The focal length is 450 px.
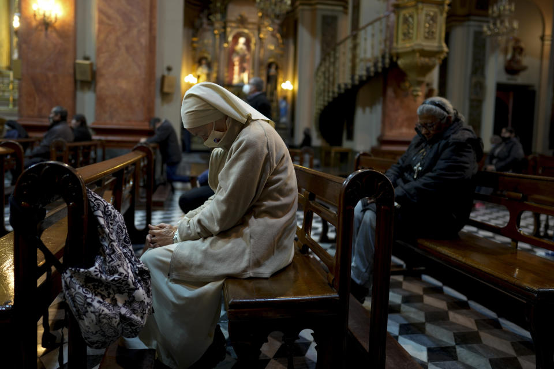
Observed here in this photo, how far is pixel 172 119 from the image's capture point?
29.7 feet

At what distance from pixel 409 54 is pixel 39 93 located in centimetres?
711

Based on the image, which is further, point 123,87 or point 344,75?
point 344,75

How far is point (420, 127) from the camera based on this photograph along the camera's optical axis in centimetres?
327

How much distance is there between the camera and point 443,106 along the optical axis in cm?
310

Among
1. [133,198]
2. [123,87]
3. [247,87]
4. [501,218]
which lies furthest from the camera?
[123,87]

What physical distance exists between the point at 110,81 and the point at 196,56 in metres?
9.29

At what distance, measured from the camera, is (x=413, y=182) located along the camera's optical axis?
9.92ft

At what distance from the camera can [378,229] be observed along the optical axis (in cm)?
179

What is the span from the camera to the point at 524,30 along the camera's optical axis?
49.6ft

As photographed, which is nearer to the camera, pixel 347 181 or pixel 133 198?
pixel 347 181

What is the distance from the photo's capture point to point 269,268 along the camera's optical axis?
1931mm

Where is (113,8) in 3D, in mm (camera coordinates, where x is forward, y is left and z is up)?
(8047, 2942, 3181)

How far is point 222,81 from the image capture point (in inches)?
675

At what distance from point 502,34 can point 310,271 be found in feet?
40.5

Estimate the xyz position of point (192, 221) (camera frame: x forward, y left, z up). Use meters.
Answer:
(1.98, 0.38, -0.17)

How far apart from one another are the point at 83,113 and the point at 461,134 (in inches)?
293

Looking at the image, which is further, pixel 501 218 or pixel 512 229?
pixel 501 218

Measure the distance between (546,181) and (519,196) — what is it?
0.28 metres

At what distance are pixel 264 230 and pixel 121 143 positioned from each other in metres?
6.88

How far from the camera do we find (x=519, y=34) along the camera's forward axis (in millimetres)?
15125

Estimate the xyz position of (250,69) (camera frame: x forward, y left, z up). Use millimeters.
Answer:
(17375, 1046, 4486)

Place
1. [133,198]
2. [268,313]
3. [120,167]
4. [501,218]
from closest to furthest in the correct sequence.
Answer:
1. [268,313]
2. [120,167]
3. [133,198]
4. [501,218]
